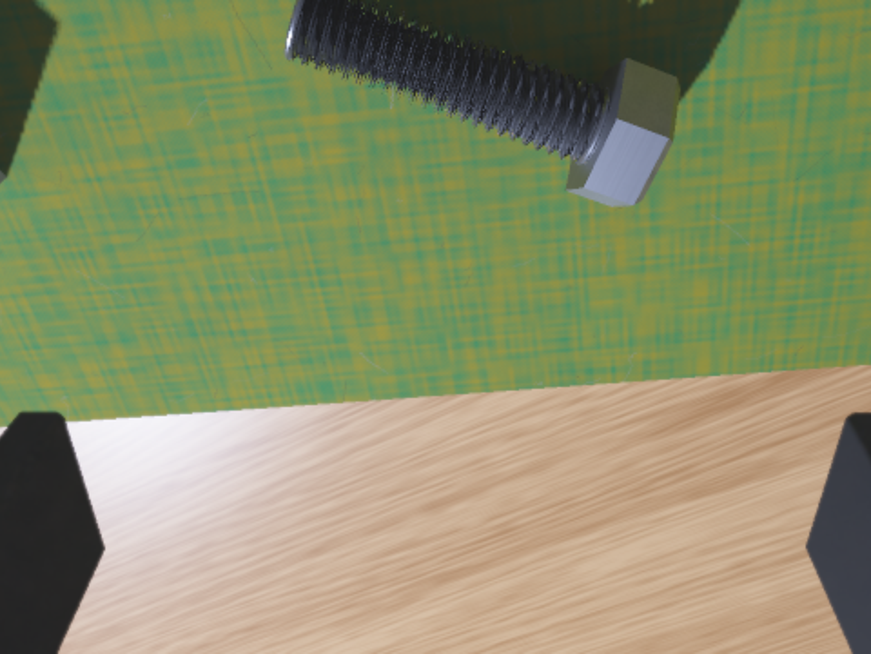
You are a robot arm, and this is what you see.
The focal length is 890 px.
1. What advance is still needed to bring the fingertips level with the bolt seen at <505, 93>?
Roughly 127 millimeters.
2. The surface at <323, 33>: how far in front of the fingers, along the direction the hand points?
Roughly 128 millimeters.
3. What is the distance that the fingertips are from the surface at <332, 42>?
Roughly 132 millimeters.
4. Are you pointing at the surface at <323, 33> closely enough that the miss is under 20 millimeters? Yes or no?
No.
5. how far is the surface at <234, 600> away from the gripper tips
Roughly 284 millimeters.
